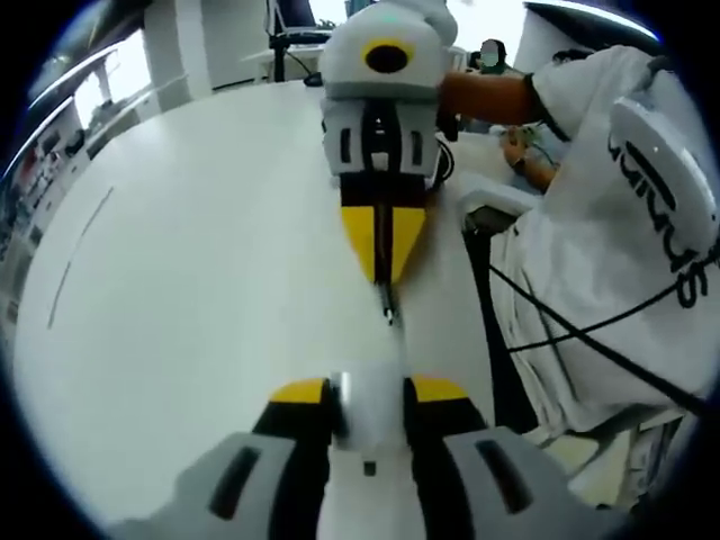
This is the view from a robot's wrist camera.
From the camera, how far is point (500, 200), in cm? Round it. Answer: 39 cm
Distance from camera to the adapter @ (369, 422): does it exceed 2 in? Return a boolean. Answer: true
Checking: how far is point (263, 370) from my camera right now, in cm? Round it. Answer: 13 cm
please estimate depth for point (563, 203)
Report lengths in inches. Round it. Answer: 10 in
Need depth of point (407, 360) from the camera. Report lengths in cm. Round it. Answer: 14 cm
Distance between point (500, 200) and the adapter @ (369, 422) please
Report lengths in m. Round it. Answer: 0.44 m
